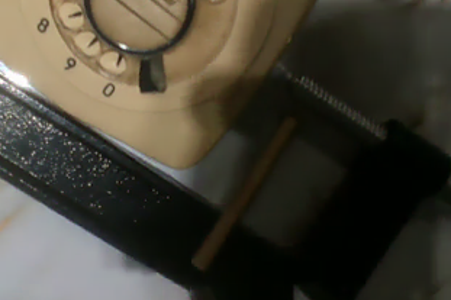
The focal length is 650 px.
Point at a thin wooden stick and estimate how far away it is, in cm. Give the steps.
Pixel: (206, 254)
Edges: (197, 267), (293, 121)
Apparent span = √((293 - 197)² + (267 - 121)²) = 175 px
Real span ≈ 9.4 cm
Distance from the camera = focal length × real span / apparent span = 650 × 9.4 / 175 = 34.9 cm
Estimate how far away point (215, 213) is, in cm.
35.2
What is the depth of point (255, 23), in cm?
27.1
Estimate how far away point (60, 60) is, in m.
0.293
